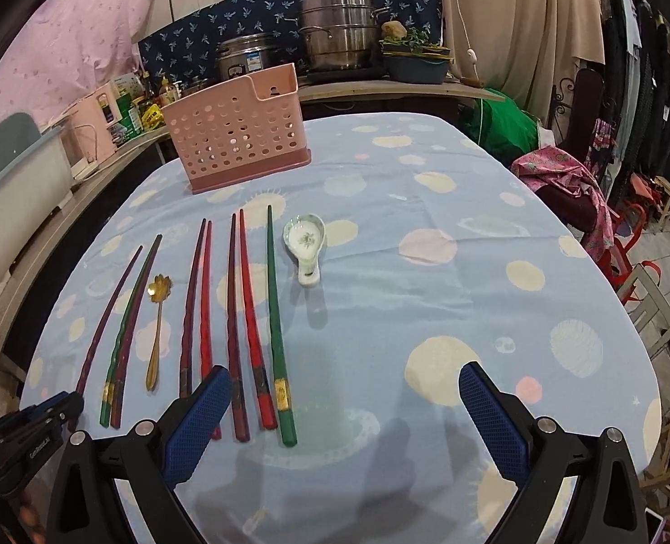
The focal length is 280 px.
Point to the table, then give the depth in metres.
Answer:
(435, 302), 0.183 metres

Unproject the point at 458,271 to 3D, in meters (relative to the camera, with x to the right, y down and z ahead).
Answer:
(0.094, -0.002, 0.200)

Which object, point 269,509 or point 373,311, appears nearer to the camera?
point 269,509

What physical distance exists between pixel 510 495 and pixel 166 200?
52.8cm

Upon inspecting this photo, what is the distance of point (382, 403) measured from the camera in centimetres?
14.2

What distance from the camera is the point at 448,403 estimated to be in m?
0.135

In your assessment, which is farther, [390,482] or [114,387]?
[114,387]

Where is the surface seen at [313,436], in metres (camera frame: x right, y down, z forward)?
(-0.012, 0.089, 0.134)

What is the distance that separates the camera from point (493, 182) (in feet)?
0.958

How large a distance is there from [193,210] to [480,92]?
0.914m

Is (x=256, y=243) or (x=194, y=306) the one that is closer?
(x=194, y=306)

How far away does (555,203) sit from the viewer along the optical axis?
0.769m

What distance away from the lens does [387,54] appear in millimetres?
713

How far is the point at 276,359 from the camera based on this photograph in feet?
0.548

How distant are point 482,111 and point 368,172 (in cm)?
83.9

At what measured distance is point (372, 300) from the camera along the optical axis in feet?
0.632

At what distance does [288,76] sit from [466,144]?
0.955ft

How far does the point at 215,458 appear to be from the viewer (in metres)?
0.127
